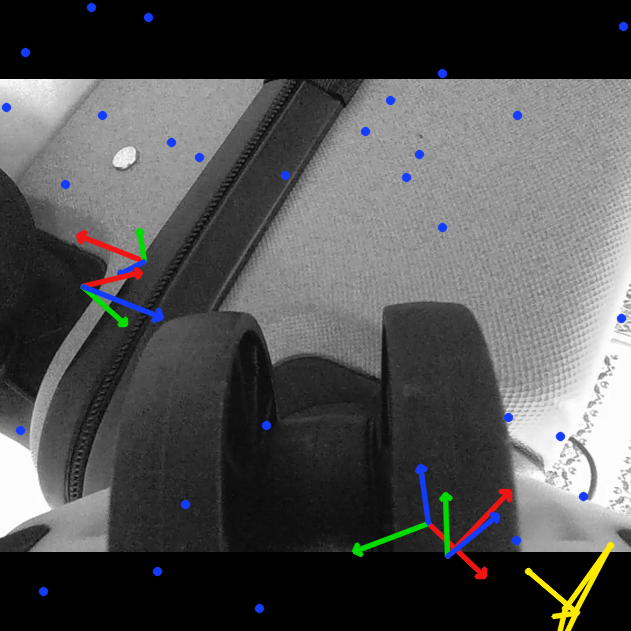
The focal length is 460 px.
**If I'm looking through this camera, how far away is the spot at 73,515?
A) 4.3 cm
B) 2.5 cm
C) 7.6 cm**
C

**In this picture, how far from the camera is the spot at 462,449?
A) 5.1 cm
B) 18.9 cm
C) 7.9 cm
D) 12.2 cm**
A

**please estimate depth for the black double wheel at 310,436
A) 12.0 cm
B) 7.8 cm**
B

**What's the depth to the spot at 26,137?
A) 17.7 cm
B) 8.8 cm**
A

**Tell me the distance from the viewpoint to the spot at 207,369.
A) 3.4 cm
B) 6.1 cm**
B

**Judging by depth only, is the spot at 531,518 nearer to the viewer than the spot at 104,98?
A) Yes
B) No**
A

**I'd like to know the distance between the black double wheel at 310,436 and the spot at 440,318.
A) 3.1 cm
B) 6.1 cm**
A

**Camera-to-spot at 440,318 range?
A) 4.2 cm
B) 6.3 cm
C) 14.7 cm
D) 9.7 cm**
B

